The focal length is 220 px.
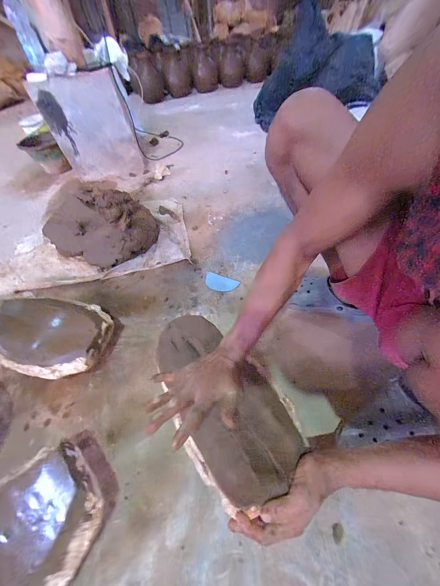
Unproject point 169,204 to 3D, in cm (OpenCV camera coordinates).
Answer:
(-23.1, -40.6, 100.4)

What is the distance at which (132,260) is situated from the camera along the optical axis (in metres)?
0.780

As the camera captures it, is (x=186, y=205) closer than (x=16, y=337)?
No

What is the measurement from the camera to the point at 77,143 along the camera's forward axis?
3.611 ft

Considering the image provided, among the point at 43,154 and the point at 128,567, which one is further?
the point at 43,154

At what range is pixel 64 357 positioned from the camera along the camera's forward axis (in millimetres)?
509

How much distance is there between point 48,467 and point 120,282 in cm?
50.2

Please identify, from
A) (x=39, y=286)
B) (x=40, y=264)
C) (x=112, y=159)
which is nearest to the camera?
(x=39, y=286)

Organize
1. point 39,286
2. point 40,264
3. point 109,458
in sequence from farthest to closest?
1. point 40,264
2. point 39,286
3. point 109,458

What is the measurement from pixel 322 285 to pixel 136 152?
125.4 cm

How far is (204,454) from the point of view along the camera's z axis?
38.7 centimetres

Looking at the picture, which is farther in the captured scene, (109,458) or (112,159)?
(112,159)

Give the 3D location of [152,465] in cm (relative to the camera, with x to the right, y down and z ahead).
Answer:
(-13.5, 34.7, 43.8)

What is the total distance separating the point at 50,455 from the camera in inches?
15.06

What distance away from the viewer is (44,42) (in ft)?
3.147

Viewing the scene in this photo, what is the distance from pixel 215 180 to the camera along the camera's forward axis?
111.1 cm

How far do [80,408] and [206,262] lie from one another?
1.744 ft

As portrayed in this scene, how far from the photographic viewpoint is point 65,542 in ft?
1.075

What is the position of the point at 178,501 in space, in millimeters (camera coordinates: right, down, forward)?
(-76, 386, 404)

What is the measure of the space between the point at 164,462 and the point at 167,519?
83 millimetres

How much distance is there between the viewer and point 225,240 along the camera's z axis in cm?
82.7

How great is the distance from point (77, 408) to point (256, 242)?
0.719m

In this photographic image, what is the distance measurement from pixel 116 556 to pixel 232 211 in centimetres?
101.4
